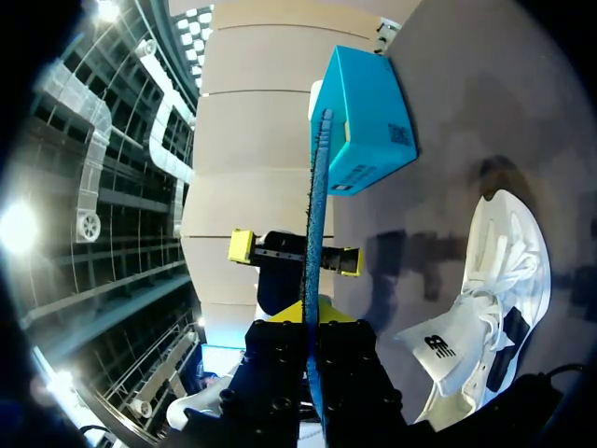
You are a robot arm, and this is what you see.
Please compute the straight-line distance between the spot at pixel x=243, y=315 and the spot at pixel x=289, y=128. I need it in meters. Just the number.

1.849

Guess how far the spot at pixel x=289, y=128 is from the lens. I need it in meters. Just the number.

1.635

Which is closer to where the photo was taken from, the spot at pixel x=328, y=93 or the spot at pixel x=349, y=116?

spot at pixel x=349, y=116

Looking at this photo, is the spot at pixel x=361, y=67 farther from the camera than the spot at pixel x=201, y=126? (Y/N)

N

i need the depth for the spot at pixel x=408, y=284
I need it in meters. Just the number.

0.352

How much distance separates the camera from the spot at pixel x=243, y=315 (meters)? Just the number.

1.728

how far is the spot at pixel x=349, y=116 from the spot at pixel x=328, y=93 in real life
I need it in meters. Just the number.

0.296

